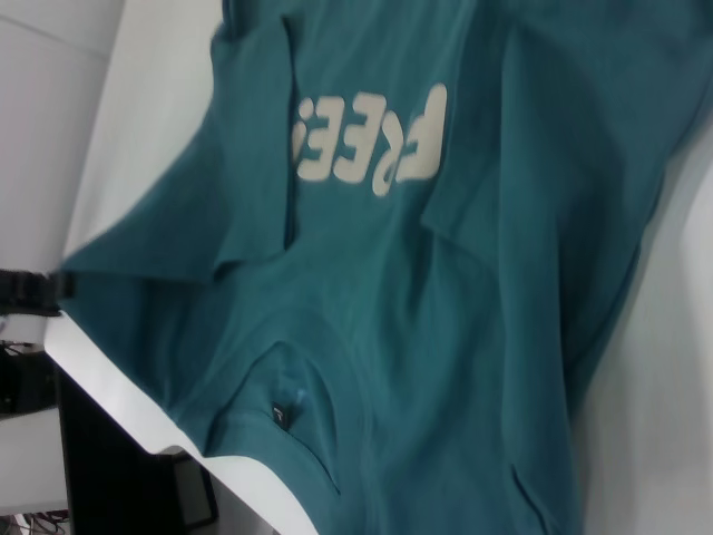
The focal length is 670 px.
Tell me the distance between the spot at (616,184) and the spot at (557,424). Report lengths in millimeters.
Around 92 mm, point to point.
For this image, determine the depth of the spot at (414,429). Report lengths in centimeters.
I'd estimate 32.1 cm.
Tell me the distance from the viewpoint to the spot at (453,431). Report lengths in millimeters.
Depth: 304 mm.
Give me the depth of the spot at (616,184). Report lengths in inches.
The camera is 10.1 in from the spot at (616,184).
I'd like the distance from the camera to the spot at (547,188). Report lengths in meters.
Roughly 0.278 m.
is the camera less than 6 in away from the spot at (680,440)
nope
